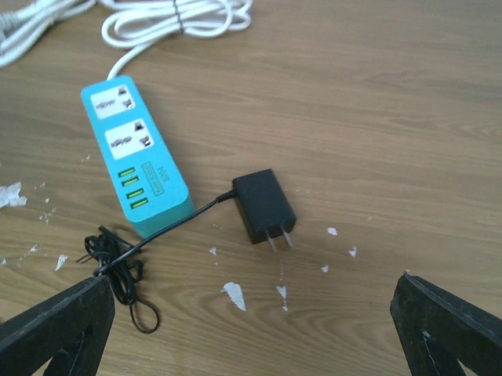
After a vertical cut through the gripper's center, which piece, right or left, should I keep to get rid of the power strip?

right

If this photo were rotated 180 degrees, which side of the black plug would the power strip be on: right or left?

right

